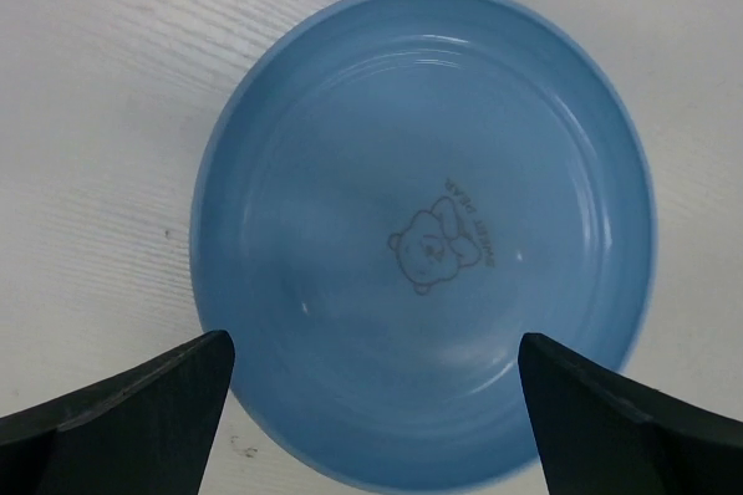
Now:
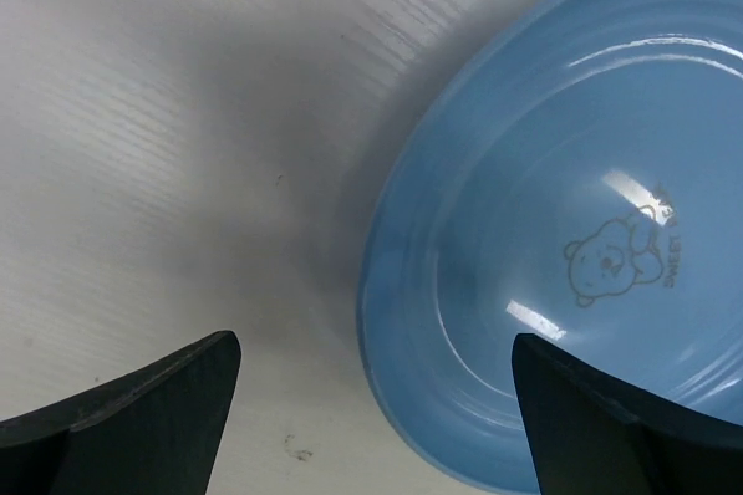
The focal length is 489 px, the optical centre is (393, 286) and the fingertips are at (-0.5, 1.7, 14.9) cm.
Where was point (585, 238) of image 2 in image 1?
[402, 230]
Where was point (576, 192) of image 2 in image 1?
[376, 191]
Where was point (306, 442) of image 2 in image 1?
[250, 440]
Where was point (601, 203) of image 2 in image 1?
[404, 198]
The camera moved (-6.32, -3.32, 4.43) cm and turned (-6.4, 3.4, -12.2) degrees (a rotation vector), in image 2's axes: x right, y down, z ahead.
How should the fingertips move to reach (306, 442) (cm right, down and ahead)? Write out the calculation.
In image 1: (250, 440)
Lens distortion: small
Without the rotation = (250, 440) rotated by (6.4, -3.4, 12.2) degrees = (198, 348)
Parallax in x = 198 − 306 = -108 px
Pixels from centre = 198 − 393 = -195 px
Depth = (focal length × move right − pixels from centre × move ahead) ÷ parallax = (489 × (-6.32) − (-195) × 4.43) ÷ (-108) = (-3090.48 − (-863.85)) ÷ (-108) = -2226.63 ÷ (-108) = 20.6 cm
Right of the camera = (x − centre x) × depth ÷ focal length = (306 − 393) × 20.6 ÷ 489 = -3.7 cm
Down from the camera = (y − centre y) × depth ÷ focal length = (442 − 286) × 20.6 ÷ 489 = 6.6 cm
Offset = (right, down, depth) − fingertips = (-3.7, 6.6, 20.6) − (-0.5, 1.7, 14.9) = (-3.2, 4.9, 5.7) cm
Would the fingertips close on that exact spot? no
